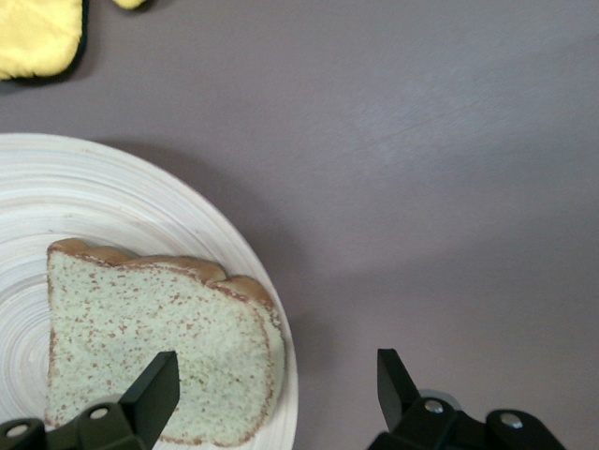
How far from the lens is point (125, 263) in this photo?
7.62 inches

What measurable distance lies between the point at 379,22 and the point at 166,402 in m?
0.246

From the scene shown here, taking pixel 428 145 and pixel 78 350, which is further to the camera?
pixel 428 145

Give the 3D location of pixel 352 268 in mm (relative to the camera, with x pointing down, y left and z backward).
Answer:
(29, -35, -249)

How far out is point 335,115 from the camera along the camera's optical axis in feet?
0.786

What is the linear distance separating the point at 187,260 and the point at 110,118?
0.112 meters

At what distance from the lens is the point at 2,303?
0.761 ft

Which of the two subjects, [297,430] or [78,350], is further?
[297,430]

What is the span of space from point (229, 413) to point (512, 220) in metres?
0.222

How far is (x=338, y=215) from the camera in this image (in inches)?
9.66

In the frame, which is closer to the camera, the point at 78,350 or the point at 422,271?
the point at 78,350

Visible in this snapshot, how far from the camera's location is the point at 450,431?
96 mm

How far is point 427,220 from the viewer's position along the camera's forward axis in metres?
0.248

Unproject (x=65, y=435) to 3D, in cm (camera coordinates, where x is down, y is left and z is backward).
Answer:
(6.0, 6.8, -10.3)

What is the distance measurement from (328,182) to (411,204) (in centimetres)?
5.9

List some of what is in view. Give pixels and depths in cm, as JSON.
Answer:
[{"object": "plate", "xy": [121, 202], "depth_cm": 20.2}, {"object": "bread", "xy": [159, 337], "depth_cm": 19.4}]

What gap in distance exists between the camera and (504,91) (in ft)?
0.797

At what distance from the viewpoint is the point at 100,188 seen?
201mm
